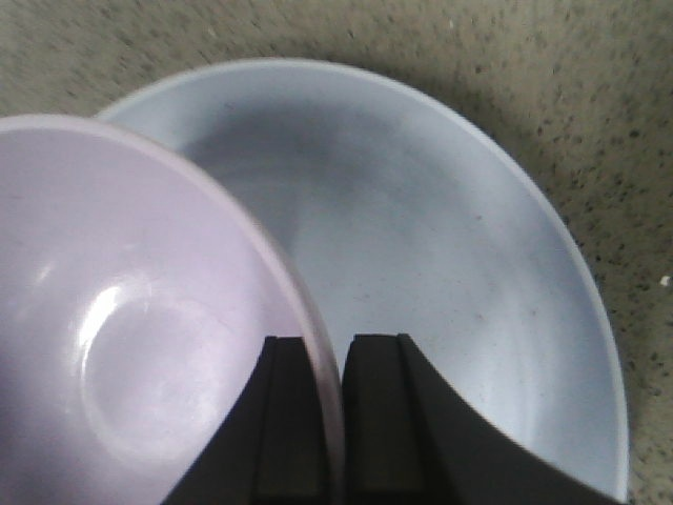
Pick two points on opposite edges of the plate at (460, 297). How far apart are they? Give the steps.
Actual size ~ 17.6 cm
Endpoints: (232, 63), (627, 468)
Size in the image = sqrt((627 - 232)**2 + (468 - 63)**2) = 566 px
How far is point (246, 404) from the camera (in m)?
0.088
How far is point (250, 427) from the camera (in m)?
0.082
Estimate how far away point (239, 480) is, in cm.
6.9
